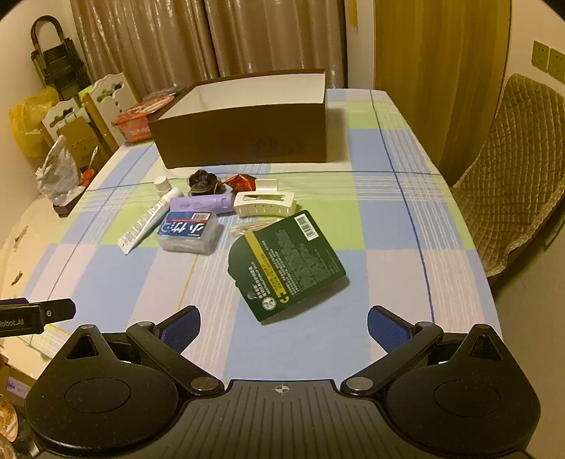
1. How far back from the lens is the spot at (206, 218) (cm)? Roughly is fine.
It's about 35 centimetres away.
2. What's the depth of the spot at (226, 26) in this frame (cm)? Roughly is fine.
119 centimetres or so.
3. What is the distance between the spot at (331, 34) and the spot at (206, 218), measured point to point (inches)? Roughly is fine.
The distance is about 58 inches.
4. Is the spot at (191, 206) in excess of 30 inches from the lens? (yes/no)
no
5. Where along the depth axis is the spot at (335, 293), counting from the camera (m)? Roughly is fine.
It's roughly 0.29 metres from the lens.
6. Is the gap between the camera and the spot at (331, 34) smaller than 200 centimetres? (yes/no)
yes
